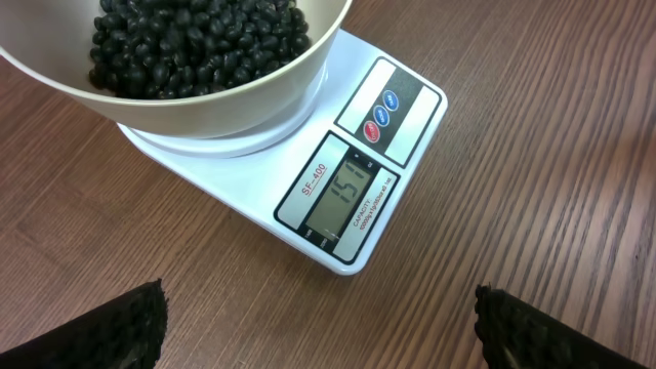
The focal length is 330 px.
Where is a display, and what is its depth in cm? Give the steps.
Position in the image: (344, 190)
Edges: (319, 232), (360, 166)
Span in pixels = sqrt((360 - 319)^2 + (232 - 166)^2) = 78 px
True span: about 5.0 cm
Distance = focal length * true span / span in pixels = 330 * 5.0 / 78 = 21.2 cm
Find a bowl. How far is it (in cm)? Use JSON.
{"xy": [46, 26], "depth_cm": 16.7}
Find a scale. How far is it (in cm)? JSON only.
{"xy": [313, 172], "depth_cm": 20.8}
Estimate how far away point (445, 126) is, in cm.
25.3
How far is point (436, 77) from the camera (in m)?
0.27
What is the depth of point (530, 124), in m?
0.26
